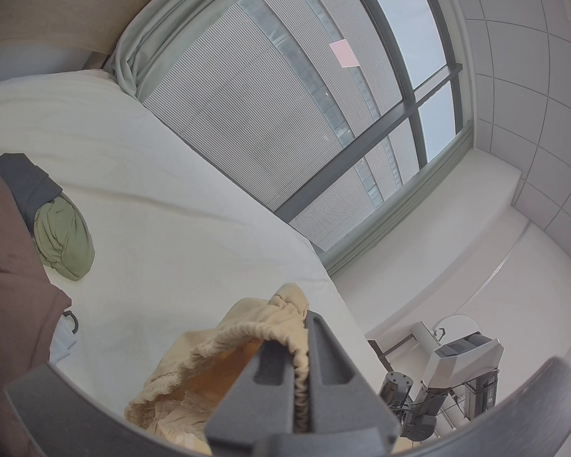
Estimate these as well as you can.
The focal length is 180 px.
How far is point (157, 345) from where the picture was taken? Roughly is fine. Around 23 centimetres.
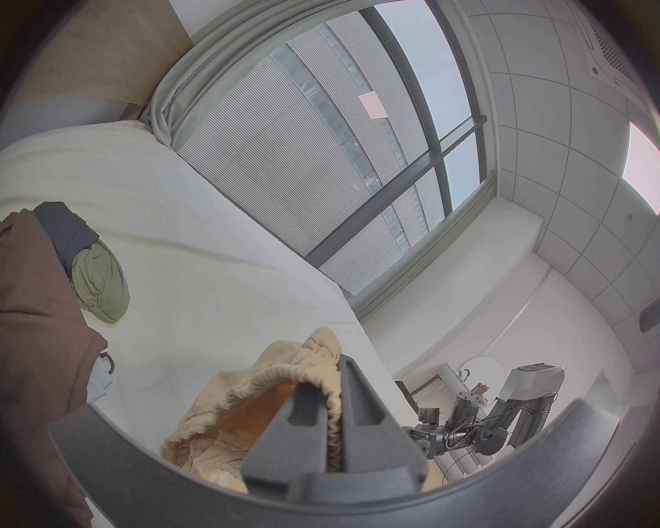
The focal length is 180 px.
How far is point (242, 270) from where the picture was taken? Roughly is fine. Around 59 centimetres.
